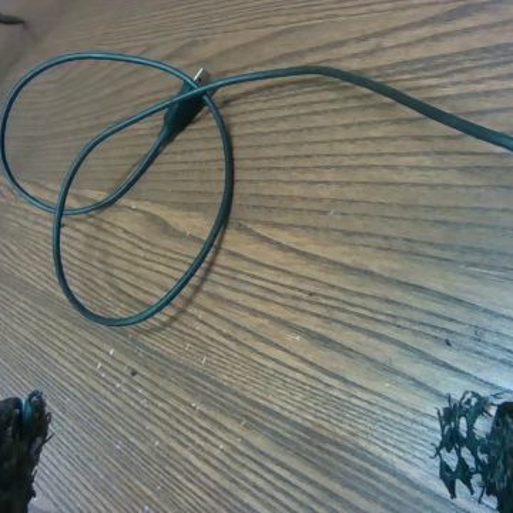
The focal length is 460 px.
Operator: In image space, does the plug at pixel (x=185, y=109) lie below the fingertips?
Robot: No.
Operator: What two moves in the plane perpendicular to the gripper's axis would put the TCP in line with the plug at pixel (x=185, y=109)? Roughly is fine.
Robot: You'd move 5 cm to the left and 4 cm up.
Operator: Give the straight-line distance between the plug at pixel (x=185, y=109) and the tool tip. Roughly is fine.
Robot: My estimate: 22 cm.
